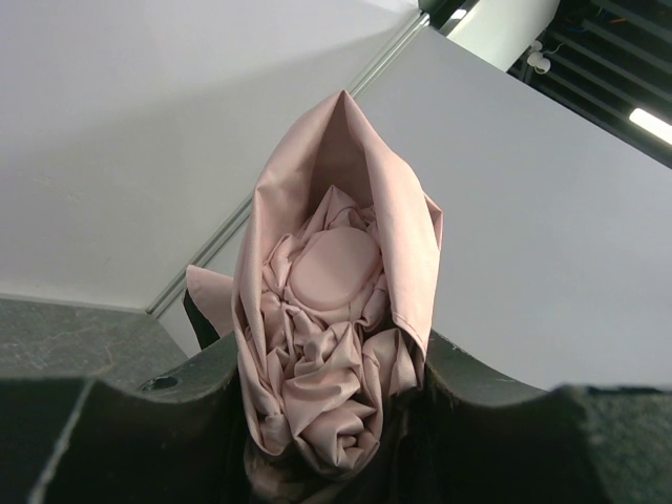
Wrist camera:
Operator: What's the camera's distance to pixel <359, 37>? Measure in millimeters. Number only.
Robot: 879
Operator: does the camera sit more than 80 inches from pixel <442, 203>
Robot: no
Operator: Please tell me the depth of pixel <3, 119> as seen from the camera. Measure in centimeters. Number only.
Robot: 48.5
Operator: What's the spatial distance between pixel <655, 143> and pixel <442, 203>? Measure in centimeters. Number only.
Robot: 201.9
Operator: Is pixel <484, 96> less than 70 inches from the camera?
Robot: yes
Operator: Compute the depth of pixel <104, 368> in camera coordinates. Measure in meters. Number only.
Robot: 0.646
